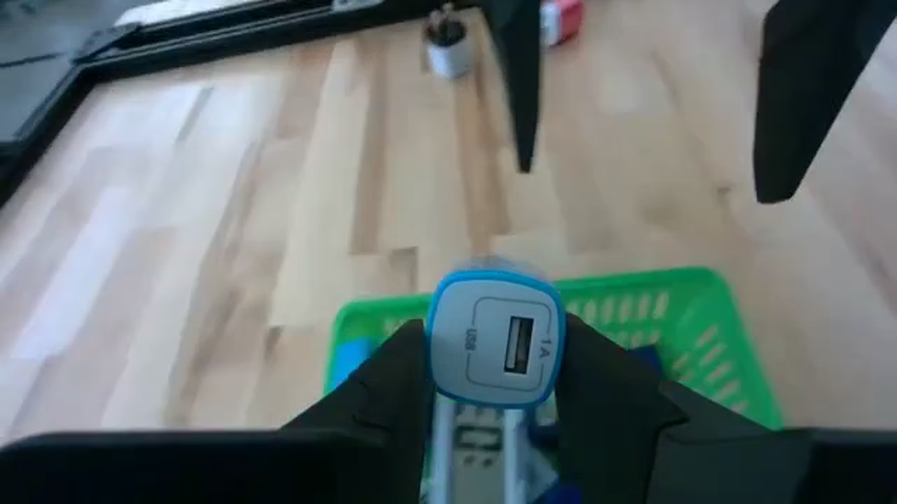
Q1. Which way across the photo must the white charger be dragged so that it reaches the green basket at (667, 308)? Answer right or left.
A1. right

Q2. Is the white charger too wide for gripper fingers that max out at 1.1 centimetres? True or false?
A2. true

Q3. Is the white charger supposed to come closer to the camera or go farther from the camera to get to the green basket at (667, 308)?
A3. farther

